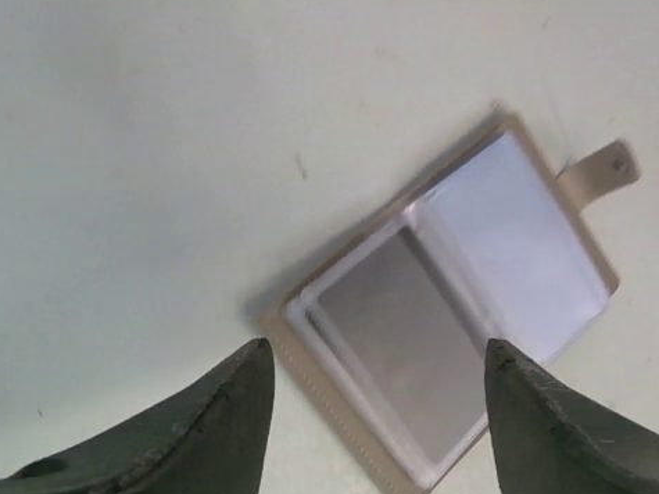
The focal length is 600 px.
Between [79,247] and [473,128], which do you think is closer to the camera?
[79,247]

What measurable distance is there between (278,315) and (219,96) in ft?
0.287

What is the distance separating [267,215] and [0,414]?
112 mm

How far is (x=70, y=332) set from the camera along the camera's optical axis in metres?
0.208

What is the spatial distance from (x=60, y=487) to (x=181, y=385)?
161 millimetres

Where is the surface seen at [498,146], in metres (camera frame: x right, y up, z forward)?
(0.077, 0.046, 0.269)

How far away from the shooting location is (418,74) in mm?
272

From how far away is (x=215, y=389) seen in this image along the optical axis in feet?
0.357

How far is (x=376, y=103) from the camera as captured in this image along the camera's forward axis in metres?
0.262

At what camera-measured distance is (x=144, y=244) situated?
221mm

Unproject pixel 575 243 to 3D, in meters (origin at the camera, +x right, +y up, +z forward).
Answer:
(0.117, 0.002, 0.275)

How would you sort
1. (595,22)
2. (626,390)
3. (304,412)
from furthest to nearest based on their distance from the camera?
(595,22) → (626,390) → (304,412)

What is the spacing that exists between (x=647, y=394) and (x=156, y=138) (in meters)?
0.270

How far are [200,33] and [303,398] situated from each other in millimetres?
147

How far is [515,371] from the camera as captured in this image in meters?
0.113

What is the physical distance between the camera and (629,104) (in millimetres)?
319

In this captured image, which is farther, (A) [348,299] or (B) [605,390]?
(B) [605,390]

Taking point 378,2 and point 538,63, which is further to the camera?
point 538,63

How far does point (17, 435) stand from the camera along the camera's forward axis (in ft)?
0.651

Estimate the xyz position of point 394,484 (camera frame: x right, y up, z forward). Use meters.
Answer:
(0.026, -0.096, 0.234)

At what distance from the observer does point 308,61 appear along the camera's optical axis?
25.4cm

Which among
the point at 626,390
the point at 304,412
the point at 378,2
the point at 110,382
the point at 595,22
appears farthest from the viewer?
the point at 595,22

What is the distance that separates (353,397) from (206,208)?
0.091 meters
